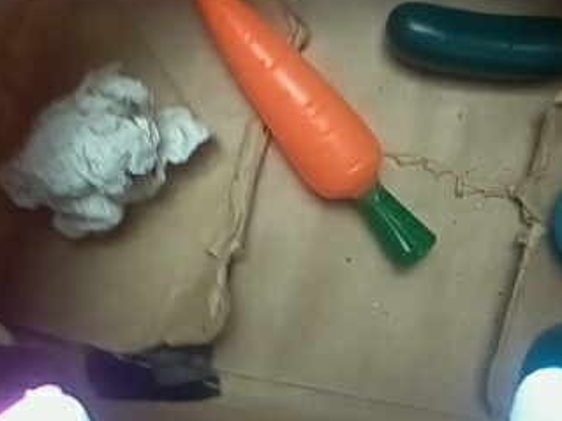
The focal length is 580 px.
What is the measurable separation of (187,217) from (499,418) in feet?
0.458

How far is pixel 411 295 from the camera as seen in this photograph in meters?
0.222

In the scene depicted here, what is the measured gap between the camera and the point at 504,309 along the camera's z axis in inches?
8.66

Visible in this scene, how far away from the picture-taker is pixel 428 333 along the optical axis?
0.221 metres

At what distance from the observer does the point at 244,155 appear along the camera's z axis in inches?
8.73

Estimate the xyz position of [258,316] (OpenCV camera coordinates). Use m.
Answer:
(-0.009, 0.040, 0.222)

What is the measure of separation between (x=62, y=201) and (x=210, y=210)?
0.056 meters

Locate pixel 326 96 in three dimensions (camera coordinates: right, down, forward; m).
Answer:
(0.016, -0.040, 0.202)

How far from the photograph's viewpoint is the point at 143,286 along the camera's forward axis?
0.221 metres

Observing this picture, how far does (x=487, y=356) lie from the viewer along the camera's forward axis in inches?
8.68

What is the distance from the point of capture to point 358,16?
22.1 centimetres

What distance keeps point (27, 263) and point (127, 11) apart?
0.347 feet

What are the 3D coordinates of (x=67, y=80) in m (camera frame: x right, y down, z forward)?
(-0.085, -0.052, 0.227)

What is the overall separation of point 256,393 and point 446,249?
0.090 m

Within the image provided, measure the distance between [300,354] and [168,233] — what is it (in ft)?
0.223

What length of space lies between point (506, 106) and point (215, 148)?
0.112m

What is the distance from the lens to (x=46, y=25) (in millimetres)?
223

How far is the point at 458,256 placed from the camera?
221 millimetres
